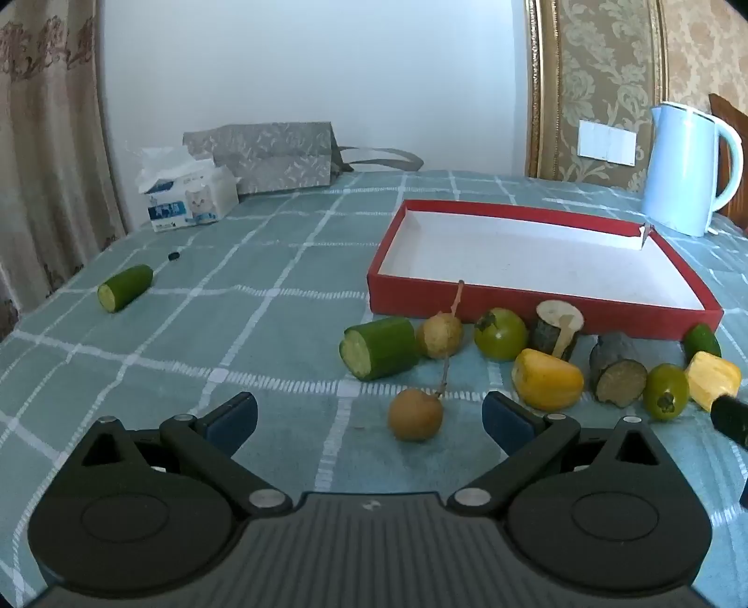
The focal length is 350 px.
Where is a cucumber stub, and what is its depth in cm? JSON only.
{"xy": [377, 349], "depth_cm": 19.4}
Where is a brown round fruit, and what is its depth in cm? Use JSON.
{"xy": [414, 416], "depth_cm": 16.2}
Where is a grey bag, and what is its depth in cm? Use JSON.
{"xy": [271, 157], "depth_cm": 56.0}
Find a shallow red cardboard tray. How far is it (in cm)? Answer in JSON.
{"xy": [445, 241], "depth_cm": 36.8}
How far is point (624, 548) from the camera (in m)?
0.04
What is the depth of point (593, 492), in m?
0.05
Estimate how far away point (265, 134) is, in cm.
53.9
